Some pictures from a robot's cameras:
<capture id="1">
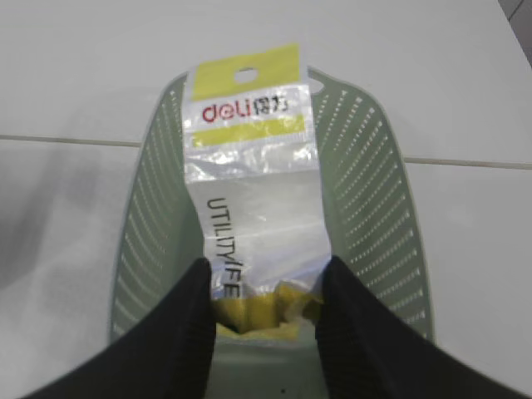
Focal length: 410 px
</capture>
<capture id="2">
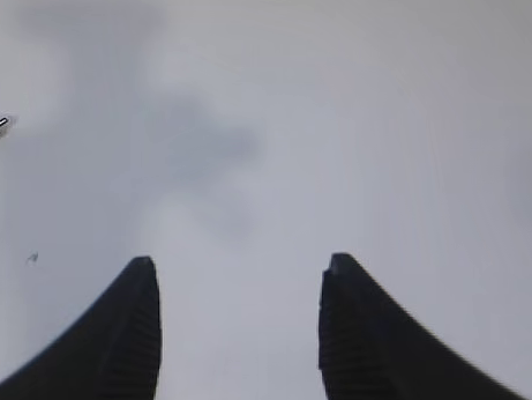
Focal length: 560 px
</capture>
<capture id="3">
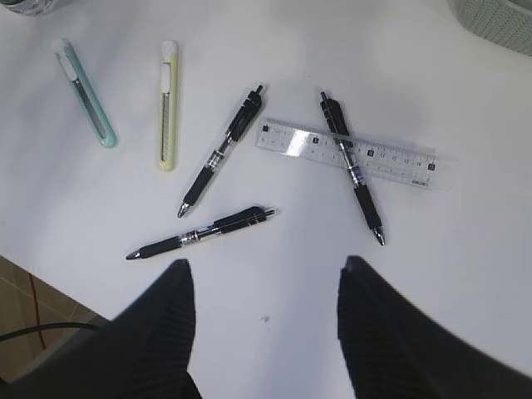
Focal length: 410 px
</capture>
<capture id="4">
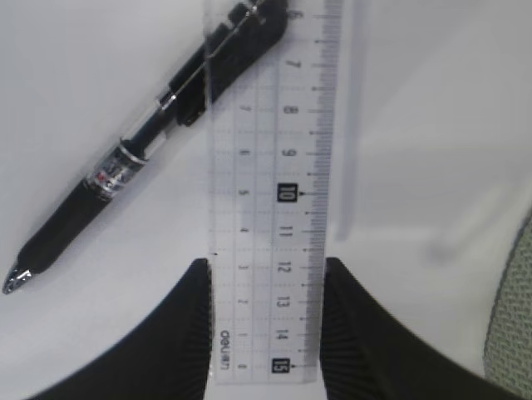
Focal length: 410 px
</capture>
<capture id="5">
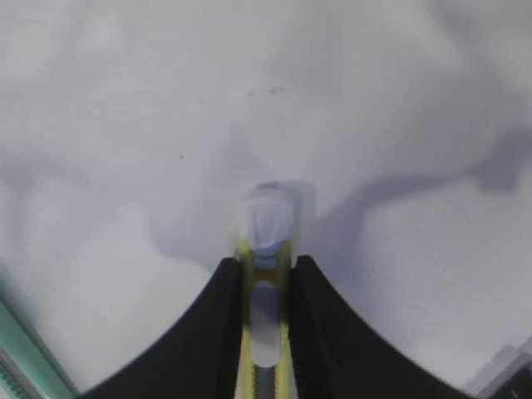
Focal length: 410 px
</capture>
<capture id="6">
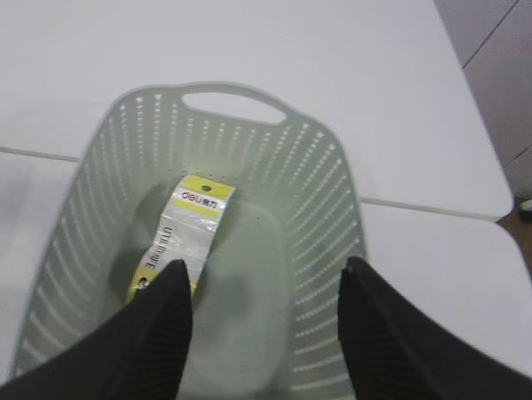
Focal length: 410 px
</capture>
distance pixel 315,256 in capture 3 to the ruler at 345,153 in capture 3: 9.6 cm
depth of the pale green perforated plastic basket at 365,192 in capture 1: 27.5 cm
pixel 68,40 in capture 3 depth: 43.2 cm
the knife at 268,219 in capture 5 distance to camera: 11.3 cm
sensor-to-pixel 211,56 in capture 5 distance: 10.8 cm
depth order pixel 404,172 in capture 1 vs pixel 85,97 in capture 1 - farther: Pixel 85,97 in capture 1
